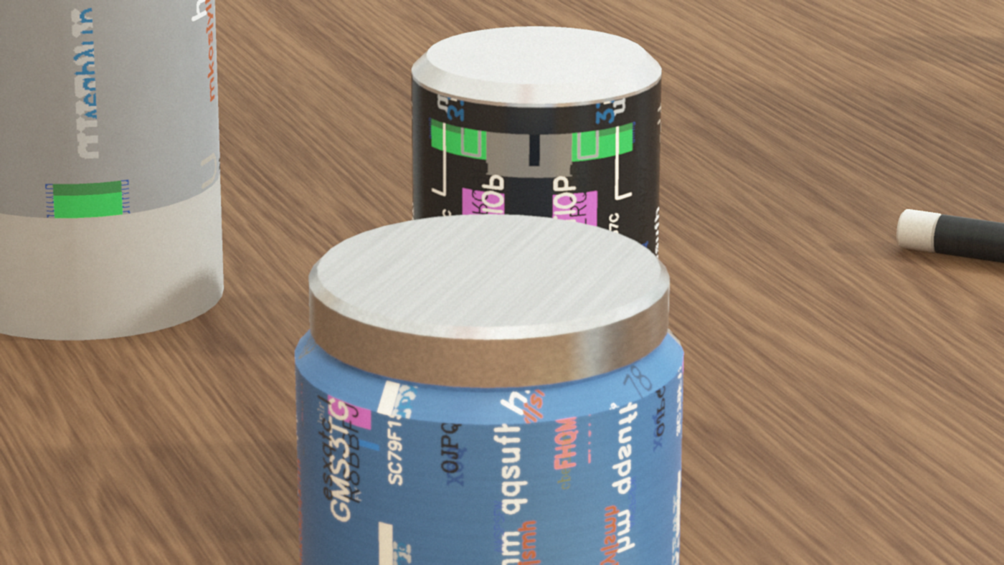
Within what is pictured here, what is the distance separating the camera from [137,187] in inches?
36.74

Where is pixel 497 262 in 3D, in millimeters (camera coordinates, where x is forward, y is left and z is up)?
(680, 1, 4)

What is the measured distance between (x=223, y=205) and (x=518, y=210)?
31.1cm

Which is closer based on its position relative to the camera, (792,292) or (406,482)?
(406,482)

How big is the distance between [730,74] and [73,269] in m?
0.383

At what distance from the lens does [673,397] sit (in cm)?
67.1

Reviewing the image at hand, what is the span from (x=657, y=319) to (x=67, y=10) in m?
0.307

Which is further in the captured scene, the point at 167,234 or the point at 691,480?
the point at 167,234

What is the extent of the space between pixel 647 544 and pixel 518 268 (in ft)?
0.222

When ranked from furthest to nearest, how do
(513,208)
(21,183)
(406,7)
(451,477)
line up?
1. (406,7)
2. (21,183)
3. (513,208)
4. (451,477)

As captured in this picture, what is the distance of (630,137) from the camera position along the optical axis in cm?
78.2

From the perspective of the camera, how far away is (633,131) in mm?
783

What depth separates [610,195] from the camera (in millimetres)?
783

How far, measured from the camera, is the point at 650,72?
790mm

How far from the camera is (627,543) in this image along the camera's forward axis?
66.5 centimetres

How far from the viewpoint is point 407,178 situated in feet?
3.617

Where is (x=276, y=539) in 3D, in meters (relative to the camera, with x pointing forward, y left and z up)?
(0.802, 0.060, -0.068)
